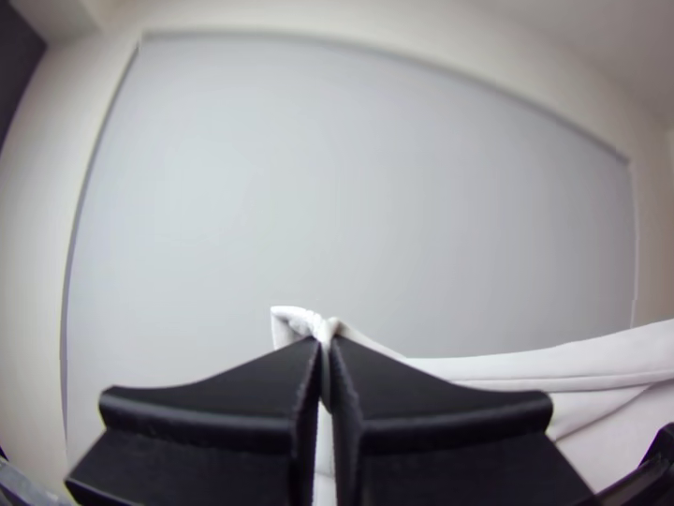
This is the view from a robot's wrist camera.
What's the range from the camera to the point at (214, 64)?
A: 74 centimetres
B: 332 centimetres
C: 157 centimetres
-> A
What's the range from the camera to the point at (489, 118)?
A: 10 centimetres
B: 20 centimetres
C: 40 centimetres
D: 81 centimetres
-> D
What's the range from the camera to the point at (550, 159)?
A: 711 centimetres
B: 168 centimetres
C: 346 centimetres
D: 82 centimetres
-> D
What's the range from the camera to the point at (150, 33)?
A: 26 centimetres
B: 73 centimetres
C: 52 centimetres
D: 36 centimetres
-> B
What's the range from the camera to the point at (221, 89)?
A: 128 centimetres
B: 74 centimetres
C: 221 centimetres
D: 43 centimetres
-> B
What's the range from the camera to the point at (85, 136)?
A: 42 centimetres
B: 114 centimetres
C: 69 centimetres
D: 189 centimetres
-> C
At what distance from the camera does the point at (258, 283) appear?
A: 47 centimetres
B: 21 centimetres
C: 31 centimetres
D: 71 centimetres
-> D
